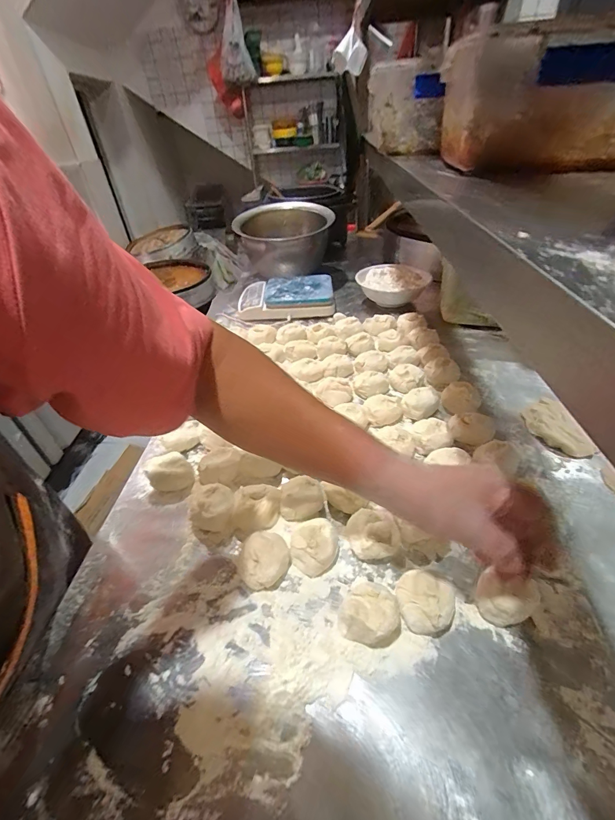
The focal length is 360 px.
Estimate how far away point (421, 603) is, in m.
0.305
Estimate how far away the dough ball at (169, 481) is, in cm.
45.6
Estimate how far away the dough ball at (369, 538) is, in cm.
38.3
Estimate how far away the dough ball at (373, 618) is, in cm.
31.9
